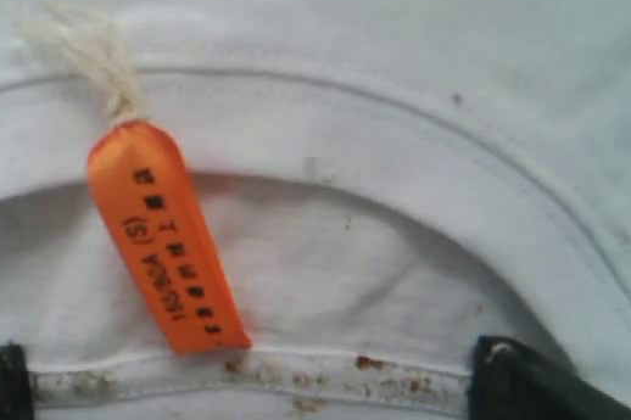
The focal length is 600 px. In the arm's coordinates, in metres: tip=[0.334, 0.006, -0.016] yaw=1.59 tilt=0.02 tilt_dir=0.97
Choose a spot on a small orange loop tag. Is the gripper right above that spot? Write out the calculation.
Small orange loop tag: pixel (141, 188)
Where the gripper would land: (249, 378)
Offset right in the image: about -0.017 m
Offset up in the image: about 0.045 m
Image right, in the arm's axes = (cos(yaw), sin(yaw)) = (cos(1.59), sin(1.59)) = (-0.019, 1.000)
Image up, in the arm's axes = (-sin(yaw), cos(yaw)) = (-1.000, -0.019)
Move = offset right * image right + offset up * image up = -0.017 * (-0.019, 1.000) + 0.045 * (-1.000, -0.019) = (-0.045, -0.018) m
Goal = tip + move = (0.334, 0.006) + (-0.045, -0.018) = (0.289, -0.012) m
Length of the move = sqrt((-0.045)^2 + (-0.018)^2) = 0.048 m
Lined up (within 0.02 m)? 0.048 >= 0.02, so no
